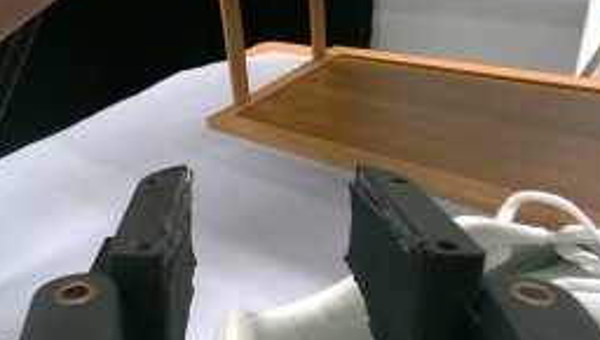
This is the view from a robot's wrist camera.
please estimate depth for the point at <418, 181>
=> 38.4 centimetres
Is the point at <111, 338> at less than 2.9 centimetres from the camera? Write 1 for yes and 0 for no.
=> 0
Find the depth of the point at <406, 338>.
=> 8.2 centimetres
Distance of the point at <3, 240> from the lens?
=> 37.0 centimetres
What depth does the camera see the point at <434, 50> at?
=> 200.4 centimetres
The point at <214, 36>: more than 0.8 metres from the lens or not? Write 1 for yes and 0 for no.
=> 1
